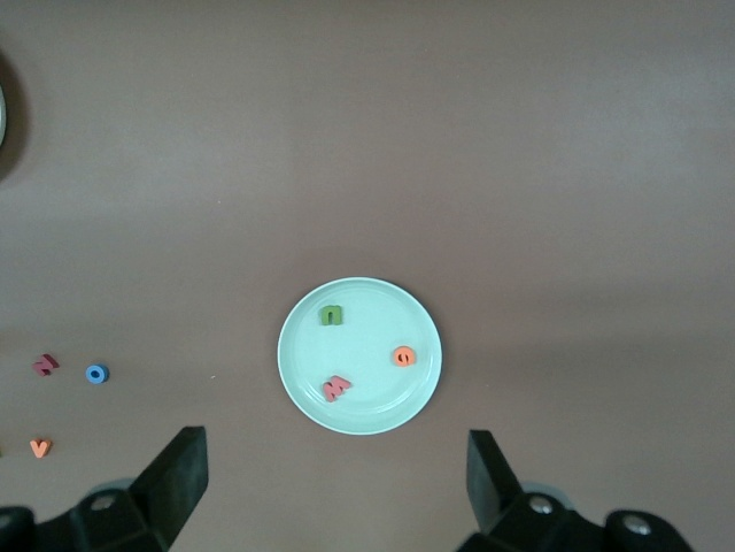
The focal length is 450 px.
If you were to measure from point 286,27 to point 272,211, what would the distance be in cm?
20.9

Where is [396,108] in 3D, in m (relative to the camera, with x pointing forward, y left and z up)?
(0.512, -0.031, 0.195)

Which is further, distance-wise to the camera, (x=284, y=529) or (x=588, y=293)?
(x=284, y=529)

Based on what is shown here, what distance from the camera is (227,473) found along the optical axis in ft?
1.963

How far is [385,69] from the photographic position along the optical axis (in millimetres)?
506

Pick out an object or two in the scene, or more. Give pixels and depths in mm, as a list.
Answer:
- green plate (360,408): 569 mm

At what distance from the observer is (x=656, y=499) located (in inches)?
22.61

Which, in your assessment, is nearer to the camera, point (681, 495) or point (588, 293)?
point (588, 293)

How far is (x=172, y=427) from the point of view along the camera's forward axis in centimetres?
59.1

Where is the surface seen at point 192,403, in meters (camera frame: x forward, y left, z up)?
(0.584, 0.235, -0.165)

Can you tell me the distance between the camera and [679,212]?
51.6cm

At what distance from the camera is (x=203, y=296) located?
559mm

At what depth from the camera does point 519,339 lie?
54.9 cm

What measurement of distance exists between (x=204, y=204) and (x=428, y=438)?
409 mm

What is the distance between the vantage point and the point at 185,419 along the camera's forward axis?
1.929 ft

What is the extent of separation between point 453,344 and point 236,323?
10.81 inches

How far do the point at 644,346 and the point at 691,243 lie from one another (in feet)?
0.442

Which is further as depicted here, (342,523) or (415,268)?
(342,523)
